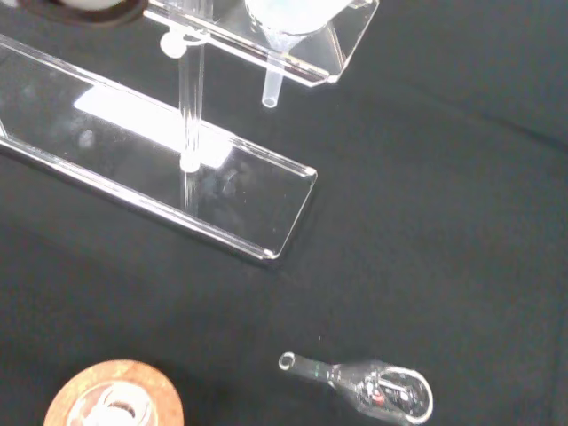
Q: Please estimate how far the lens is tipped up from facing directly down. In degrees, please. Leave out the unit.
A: 33
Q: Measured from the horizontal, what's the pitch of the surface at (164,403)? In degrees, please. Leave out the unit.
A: 26
